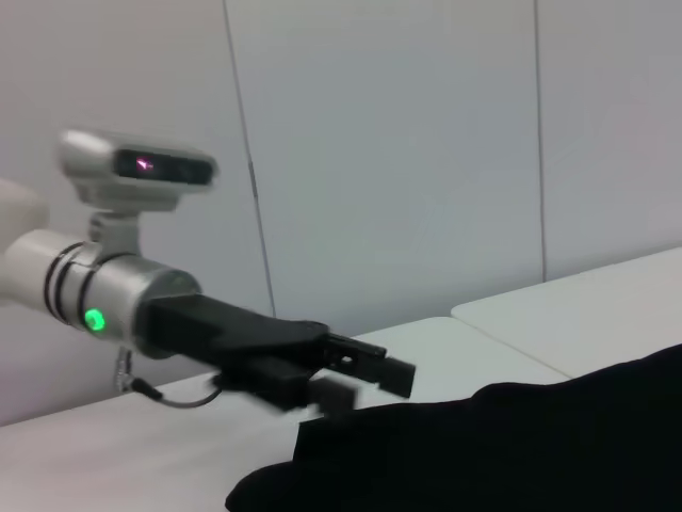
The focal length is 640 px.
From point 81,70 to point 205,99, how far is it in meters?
0.13

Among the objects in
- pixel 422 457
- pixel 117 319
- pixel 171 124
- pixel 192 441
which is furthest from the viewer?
pixel 171 124

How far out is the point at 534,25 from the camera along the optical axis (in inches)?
33.95

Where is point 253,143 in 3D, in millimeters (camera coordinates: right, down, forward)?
(-115, -140, 789)

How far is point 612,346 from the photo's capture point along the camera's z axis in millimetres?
697

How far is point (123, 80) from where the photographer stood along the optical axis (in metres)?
0.73

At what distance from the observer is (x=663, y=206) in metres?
1.00

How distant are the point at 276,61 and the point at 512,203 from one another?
384mm

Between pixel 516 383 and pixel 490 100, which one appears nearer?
pixel 516 383

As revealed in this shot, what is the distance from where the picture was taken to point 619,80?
36.29 inches

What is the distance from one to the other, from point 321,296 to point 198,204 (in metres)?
0.20

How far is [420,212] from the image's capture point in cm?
88.0

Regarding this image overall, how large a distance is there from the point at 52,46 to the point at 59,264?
34.0 centimetres

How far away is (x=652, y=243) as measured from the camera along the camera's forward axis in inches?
39.73

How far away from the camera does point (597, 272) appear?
0.94 metres

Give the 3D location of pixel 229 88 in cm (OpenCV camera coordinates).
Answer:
(-13.8, -20.1, 76.4)

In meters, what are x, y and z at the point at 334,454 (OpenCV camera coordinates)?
(-0.011, 0.162, 0.534)

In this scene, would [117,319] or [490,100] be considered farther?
[490,100]

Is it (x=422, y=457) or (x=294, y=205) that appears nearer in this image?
(x=422, y=457)

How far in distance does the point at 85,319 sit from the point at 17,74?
374mm

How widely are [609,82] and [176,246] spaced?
2.084 feet

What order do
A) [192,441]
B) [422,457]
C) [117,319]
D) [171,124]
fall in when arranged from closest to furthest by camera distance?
[117,319]
[422,457]
[192,441]
[171,124]

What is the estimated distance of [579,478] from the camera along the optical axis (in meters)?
0.47
